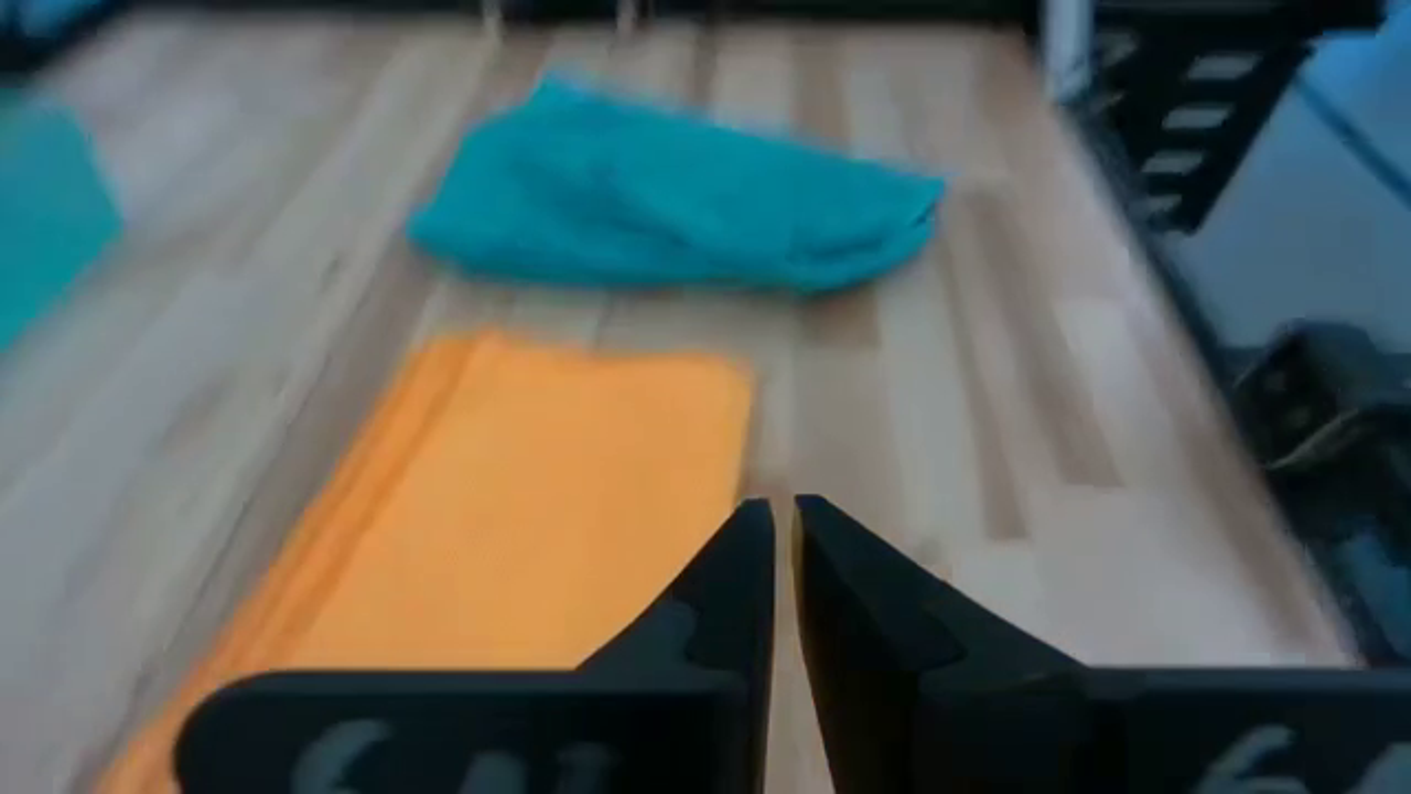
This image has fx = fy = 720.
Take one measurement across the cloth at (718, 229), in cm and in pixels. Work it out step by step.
Real size ~ 24.6 cm
Edge pixels: (454, 160), (883, 273)
Size in pixels = sqrt((883 - 454)**2 + (273 - 160)**2) = 444 px
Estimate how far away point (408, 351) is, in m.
0.333
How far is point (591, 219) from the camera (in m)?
0.360
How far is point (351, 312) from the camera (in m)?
0.352
